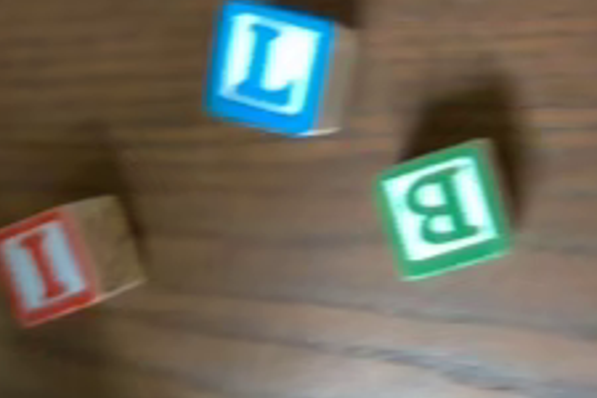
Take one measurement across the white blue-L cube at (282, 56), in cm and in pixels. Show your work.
True span ≈ 3.1 cm
Endpoints: (265, 128), (294, 12)
Span in the image = sqrt((294 - 265)^2 + (128 - 12)^2) = 120 px
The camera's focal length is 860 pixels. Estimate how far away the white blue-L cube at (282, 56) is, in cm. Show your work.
Depth = focal length * true span / span in the image = 860 * 3.1 / 120 = 22.2 cm
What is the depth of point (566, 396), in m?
0.262
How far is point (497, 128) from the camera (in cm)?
24.7
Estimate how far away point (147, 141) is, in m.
0.271
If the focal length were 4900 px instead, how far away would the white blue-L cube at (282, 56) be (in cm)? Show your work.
Depth = focal length * true span / span in the image = 4900 * 3.1 / 120 = 126.6 cm
